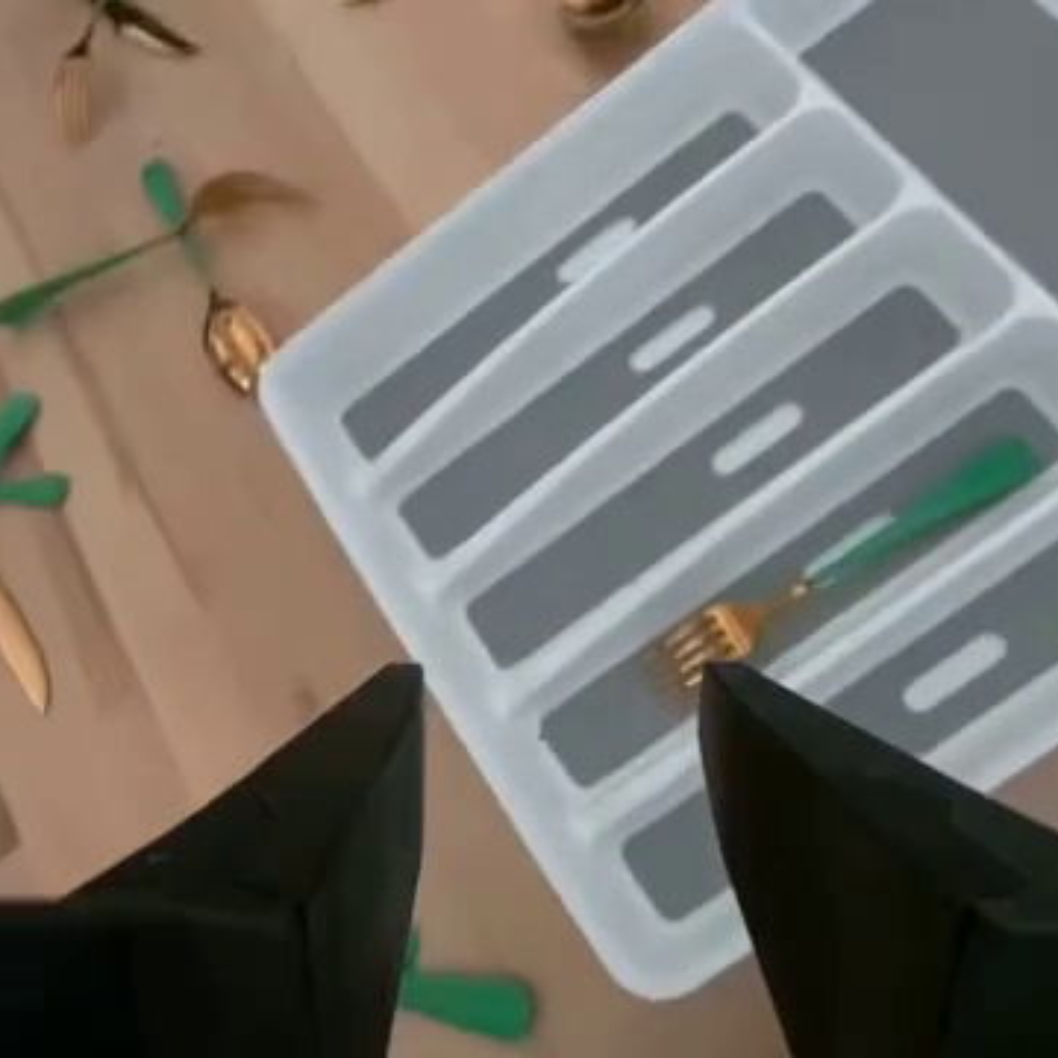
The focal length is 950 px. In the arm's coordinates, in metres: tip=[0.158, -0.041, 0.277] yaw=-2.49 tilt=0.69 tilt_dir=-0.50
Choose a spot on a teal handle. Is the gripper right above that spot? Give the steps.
Teal handle: at (465, 997)
Where the gripper would land: (735, 759)
Error right in the image ≈ -0.112 m
Error up in the image ≈ -0.094 m
Image right, in the arm's axes = (cos(yaw), sin(yaw)) = (cos(-2.49), sin(-2.49)) = (-0.795, -0.606)
Image up, in the arm's axes = (-sin(yaw), cos(yaw)) = (0.606, -0.795)
Move = error right · image right + error up · image up = -0.112 · (-0.795, -0.606) + (-0.094) · (0.606, -0.795) = (0.032, 0.143) m
Target = tip + move = (0.158, -0.041) + (0.032, 0.143) = (0.190, 0.102) m
Length of the move = √(0.032² + 0.143²) = 0.147 m
Lined up (within 0.02 m)? 0.147 ≥ 0.02, so no
